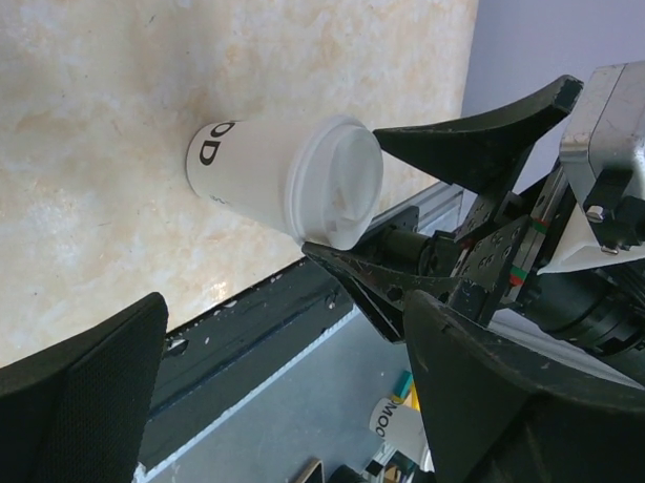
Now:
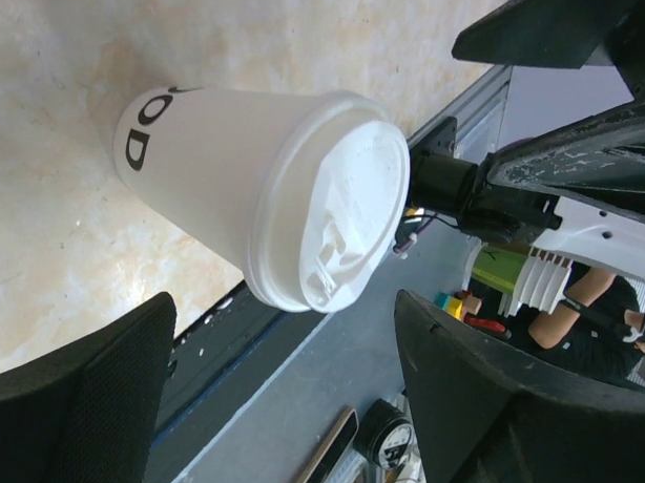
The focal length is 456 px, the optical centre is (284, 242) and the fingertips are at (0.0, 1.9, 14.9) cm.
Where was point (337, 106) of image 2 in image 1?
[338, 120]
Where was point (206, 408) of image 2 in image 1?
[202, 396]
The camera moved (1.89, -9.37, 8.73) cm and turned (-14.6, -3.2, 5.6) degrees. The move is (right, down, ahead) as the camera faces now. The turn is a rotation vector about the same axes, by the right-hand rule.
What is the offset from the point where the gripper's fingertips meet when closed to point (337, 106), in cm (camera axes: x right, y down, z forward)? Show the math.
In image 1: (338, 120)
Lens distortion: small
With the camera's turn undone = (338, 120) rotated by (14.6, 3.2, -5.6) degrees = (352, -25)
Parallax in y = -25 − 106 = -131 px
Pixels from centre = -25 − 242 = -267 px
Depth = (focal length × move down − pixels from centre × move ahead) / parallax = (456 × (-9.37) − (-267) × 8.73) / (-131) = (-4272.72 − (-2330.91)) / (-131) = -1941.81 / (-131) = 14.8 cm
Right of the camera = (x − centre x) × depth / focal length = (337 − 284) × 14.8 / 456 = 1.7 cm
Down from the camera = (y − centre y) × depth / focal length = (106 − 242) × 14.8 / 456 = -4.4 cm
Offset = (right, down, depth) − fingertips = (1.7, -4.4, 14.8) − (0.0, 1.9, 14.9) = (1.7, -6.3, -0.1) cm
Between the fingers? no
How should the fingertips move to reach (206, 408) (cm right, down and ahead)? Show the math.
In image 1: (202, 396)
Lens distortion: small
With the camera's turn undone = (202, 396) rotated by (14.6, 3.2, -5.6) degrees = (241, 279)
Parallax in y = 279 − 408 = -129 px
Pixels from centre = 279 − 242 = 37 px
Depth = (focal length × move down − pixels from centre × move ahead) / parallax = (456 × (-9.37) − 37 × 8.73) / (-129) = (-4272.72 − 323.01) / (-129) = -4595.73 / (-129) = 35.6 cm
Right of the camera ≈ -6.2 cm
Down from the camera ≈ 13.1 cm
Offset = (right, down, depth) − fingertips = (-6.2, 13.1, 35.6) − (0.0, 1.9, 14.9) = (-6.2, 11.2, 20.7) cm
Between the fingers? no
